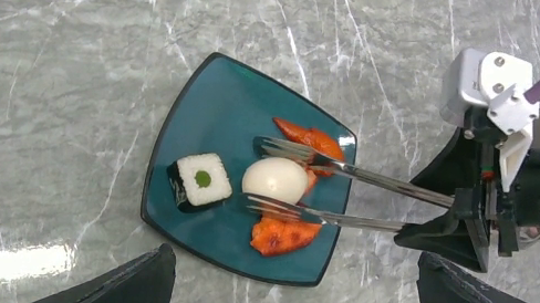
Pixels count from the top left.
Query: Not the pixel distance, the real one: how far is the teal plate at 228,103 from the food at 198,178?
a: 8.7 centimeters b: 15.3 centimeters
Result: a
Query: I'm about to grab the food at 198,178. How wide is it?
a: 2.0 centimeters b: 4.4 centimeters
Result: b
